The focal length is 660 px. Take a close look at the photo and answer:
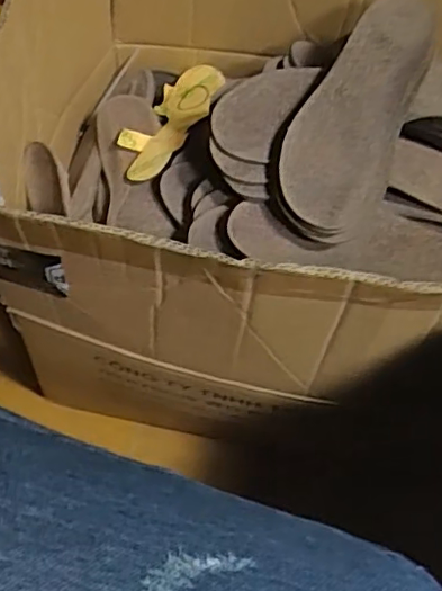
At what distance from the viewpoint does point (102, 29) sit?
73.7cm

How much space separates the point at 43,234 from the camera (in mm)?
424

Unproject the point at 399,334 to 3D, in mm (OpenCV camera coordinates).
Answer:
(120, 26, 446)

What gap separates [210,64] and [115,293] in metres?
0.421

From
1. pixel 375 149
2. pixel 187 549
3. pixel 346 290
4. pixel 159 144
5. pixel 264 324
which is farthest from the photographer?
pixel 159 144

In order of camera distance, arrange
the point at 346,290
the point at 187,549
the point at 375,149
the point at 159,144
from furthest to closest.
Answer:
1. the point at 159,144
2. the point at 375,149
3. the point at 346,290
4. the point at 187,549

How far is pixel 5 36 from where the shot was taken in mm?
499

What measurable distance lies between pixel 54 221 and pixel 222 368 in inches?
7.81

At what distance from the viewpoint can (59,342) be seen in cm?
60.3

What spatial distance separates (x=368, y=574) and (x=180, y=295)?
23.0 centimetres

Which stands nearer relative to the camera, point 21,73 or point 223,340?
point 223,340

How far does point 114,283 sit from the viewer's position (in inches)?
18.39

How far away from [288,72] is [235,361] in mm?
279

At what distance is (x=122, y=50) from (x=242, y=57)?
145mm

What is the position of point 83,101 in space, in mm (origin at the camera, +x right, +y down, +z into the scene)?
(-159, -224, 755)

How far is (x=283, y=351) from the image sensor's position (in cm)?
49.4

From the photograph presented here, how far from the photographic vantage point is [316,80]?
0.601 meters

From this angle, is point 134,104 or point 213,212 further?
point 134,104

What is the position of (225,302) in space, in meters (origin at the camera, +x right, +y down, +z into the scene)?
(0.003, 0.004, 0.449)

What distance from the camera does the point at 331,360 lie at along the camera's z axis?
491mm

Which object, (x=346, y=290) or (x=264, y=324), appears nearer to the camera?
(x=346, y=290)

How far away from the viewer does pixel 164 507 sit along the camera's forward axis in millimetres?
293

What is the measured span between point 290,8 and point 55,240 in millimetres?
443
